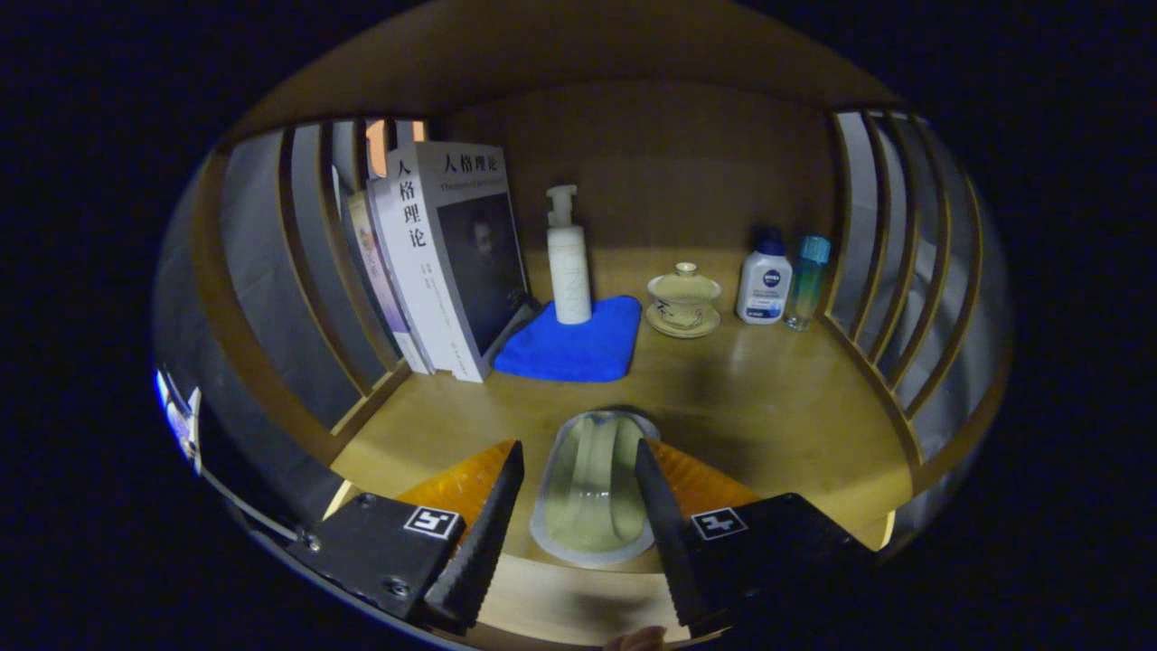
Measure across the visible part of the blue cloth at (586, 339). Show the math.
Actual span ≈ 12.5 cm
Edges: (510, 339), (634, 339)
Span in the image = 634 - 510 = 124 px
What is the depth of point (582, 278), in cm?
31.4
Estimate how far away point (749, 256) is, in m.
0.281
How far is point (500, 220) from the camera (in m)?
0.292
